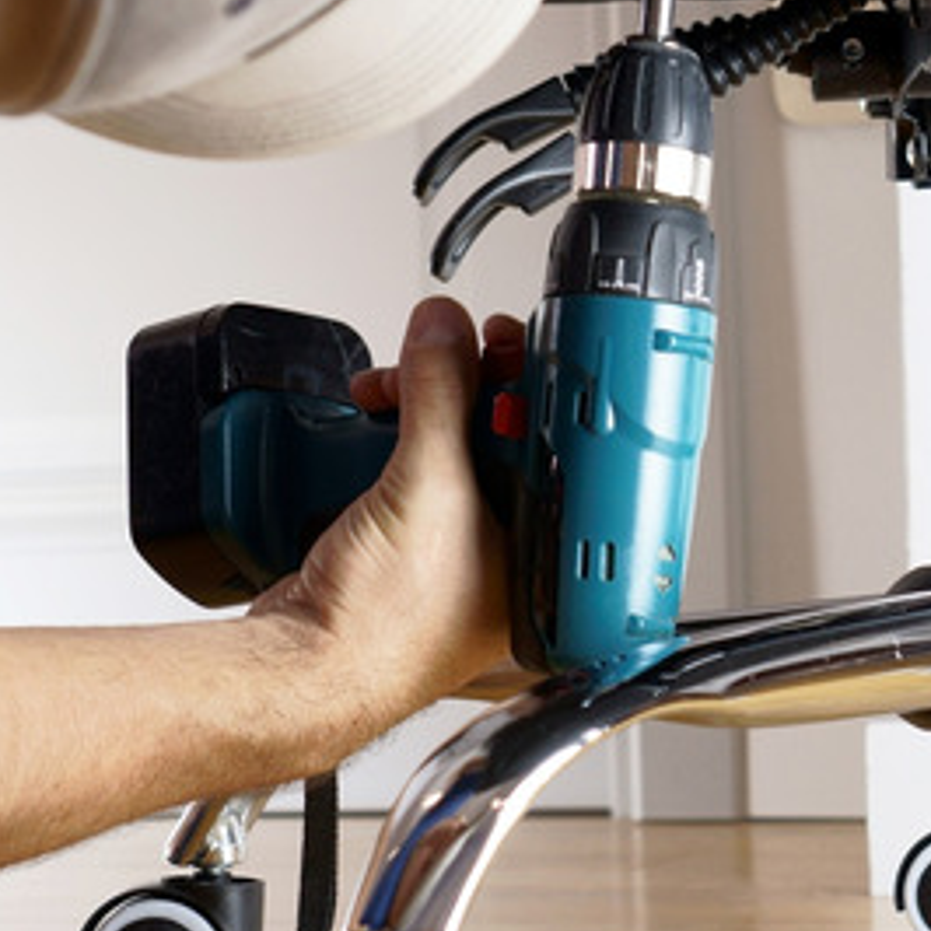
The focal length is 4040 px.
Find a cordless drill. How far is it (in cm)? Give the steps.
Position in the image: (537, 432)
Endpoints: (187, 593), (705, 208)
Span in the image = sqrt((705 - 187)^2 + (593 - 208)^2) = 645 px
Actual span ≈ 19.4 cm
Distance from the camera = focal length * actual span / span in the image = 4040 * 19.4 / 645 = 121.5 cm
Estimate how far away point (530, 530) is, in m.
1.208
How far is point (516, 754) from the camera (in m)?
1.180
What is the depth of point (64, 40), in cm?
88.5
